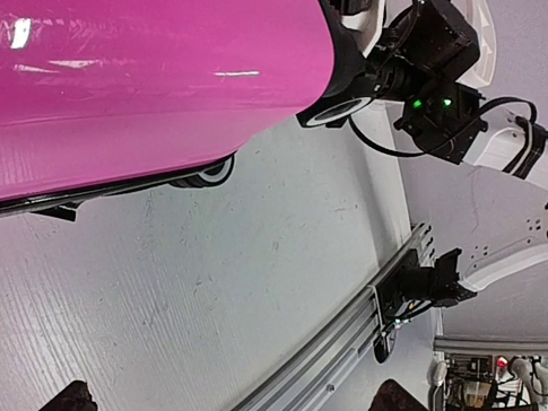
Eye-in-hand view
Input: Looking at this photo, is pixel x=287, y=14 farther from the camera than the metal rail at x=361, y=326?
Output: No.
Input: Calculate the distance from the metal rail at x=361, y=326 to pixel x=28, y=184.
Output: 54.6 cm.
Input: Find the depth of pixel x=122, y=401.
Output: 28.3 cm.
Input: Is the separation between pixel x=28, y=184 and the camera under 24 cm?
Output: Yes.
